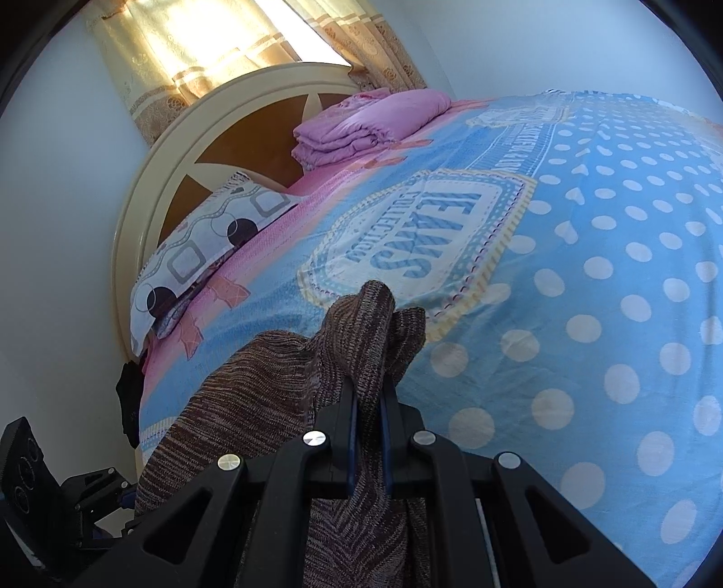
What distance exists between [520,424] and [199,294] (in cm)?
70.0

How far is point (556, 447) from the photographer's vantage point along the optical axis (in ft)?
0.398

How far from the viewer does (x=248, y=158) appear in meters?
0.884

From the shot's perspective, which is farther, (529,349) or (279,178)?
(279,178)

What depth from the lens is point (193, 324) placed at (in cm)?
48.7

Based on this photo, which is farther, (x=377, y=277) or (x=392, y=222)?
(x=392, y=222)

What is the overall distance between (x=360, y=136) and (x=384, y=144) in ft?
0.307

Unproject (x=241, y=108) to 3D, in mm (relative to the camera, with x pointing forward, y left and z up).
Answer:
(784, 477, 785)

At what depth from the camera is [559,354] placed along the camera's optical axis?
159mm

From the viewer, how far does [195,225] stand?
590 millimetres

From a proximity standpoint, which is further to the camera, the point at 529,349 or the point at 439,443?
the point at 529,349

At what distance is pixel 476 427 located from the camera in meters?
0.157

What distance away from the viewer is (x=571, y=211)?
229mm

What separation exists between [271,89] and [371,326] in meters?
1.218

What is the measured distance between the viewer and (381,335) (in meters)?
0.113

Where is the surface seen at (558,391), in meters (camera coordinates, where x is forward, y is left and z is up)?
(0.143, -0.127, -0.052)

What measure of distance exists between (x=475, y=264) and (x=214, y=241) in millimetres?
617

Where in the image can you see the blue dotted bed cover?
[610,280]
